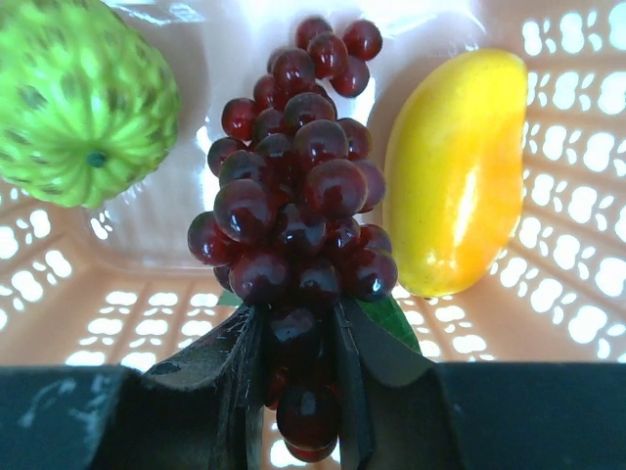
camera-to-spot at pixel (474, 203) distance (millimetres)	173
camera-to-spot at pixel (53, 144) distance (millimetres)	129
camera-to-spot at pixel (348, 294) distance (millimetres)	125
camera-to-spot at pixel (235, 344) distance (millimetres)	85
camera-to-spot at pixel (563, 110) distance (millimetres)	165
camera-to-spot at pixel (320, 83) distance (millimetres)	186
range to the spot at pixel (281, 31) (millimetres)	187
